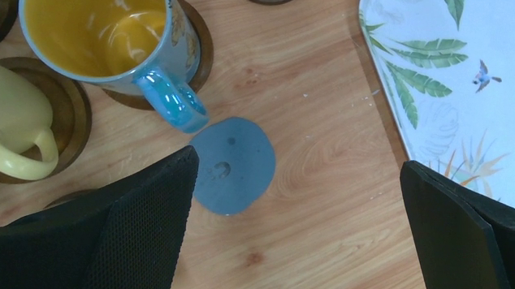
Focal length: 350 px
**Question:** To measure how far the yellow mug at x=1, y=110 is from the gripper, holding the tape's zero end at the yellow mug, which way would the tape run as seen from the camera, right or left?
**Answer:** Right.

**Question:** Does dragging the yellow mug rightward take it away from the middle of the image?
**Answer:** No.

